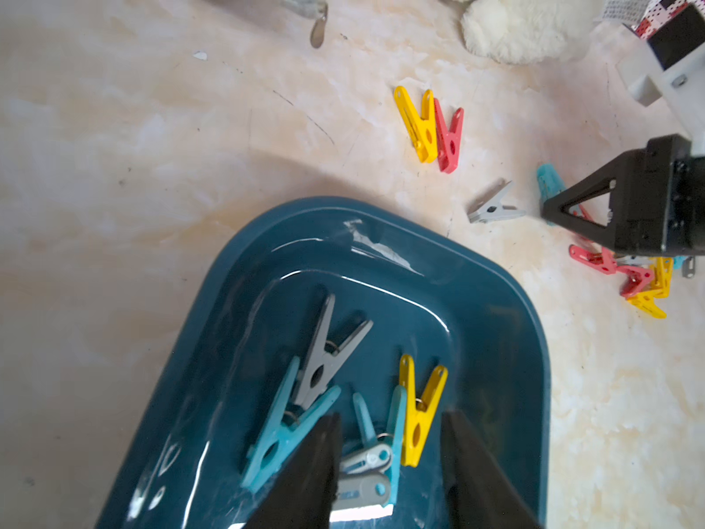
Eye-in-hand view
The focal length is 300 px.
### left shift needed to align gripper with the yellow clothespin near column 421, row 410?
No.

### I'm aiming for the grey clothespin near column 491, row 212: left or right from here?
The answer is right.

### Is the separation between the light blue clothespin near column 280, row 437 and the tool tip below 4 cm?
No.

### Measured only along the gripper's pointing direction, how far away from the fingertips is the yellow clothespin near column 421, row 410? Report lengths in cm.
5.8 cm more.

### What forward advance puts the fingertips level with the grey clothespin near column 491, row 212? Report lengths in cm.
16.7 cm ahead.

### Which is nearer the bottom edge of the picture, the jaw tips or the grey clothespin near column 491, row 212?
The jaw tips are closer to the bottom edge than the grey clothespin near column 491, row 212.

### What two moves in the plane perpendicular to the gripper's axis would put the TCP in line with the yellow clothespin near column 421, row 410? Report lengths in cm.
It's 1.9 cm to the right and 6.6 cm down in the gripper's frame.

